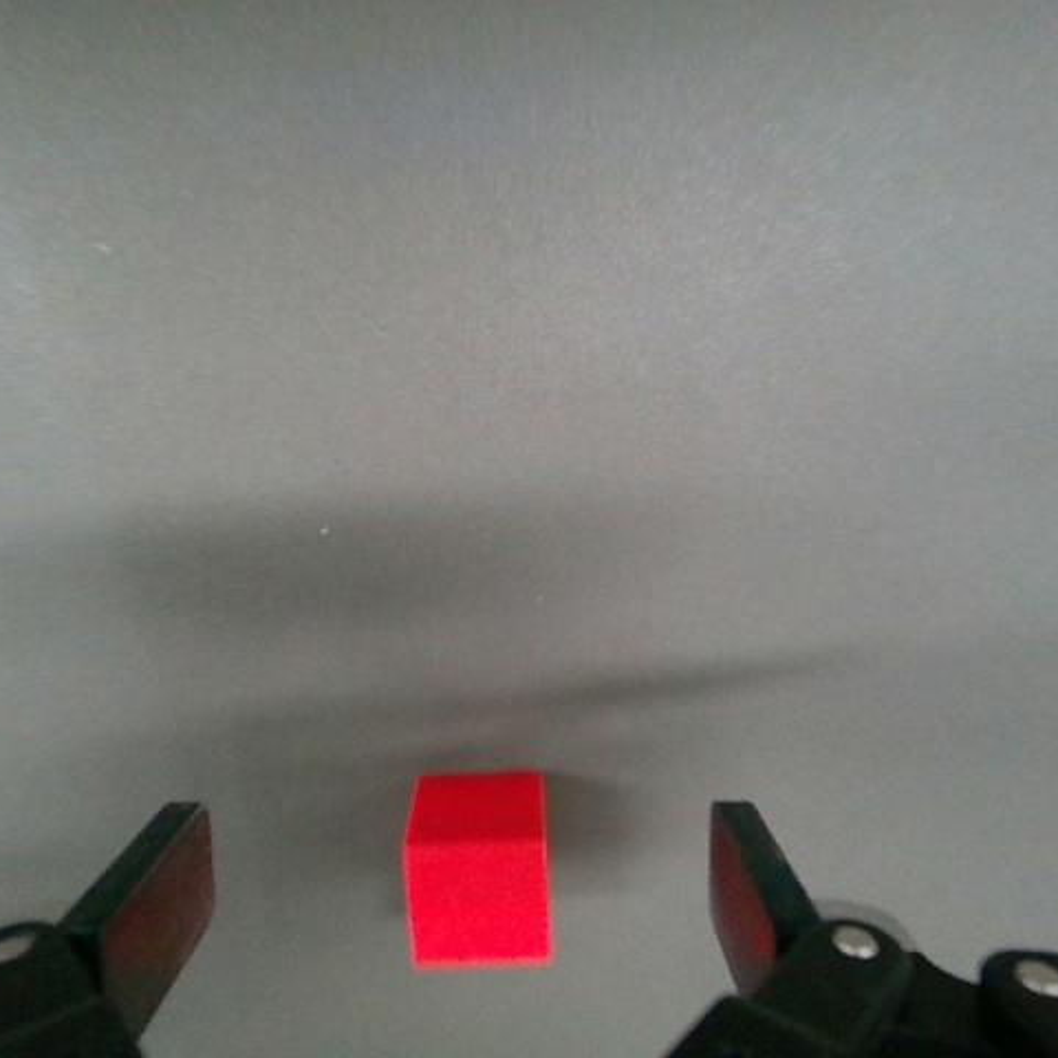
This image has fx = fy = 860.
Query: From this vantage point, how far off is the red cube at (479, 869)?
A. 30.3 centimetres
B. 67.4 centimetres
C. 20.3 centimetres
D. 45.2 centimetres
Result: C. 20.3 centimetres
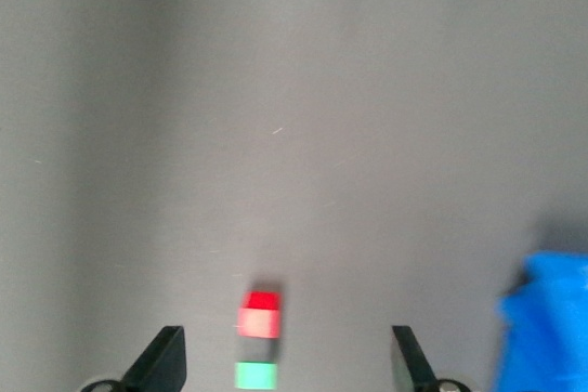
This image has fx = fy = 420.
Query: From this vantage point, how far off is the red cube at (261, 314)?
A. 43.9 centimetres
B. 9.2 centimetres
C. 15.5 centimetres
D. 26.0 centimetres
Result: A. 43.9 centimetres
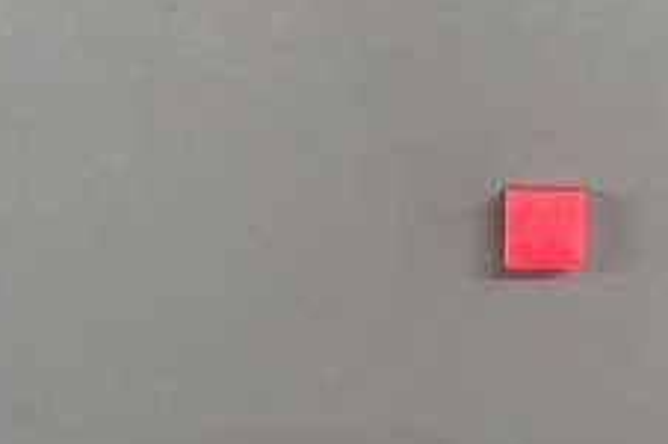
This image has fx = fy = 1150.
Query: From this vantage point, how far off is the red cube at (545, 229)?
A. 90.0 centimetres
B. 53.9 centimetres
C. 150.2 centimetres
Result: B. 53.9 centimetres
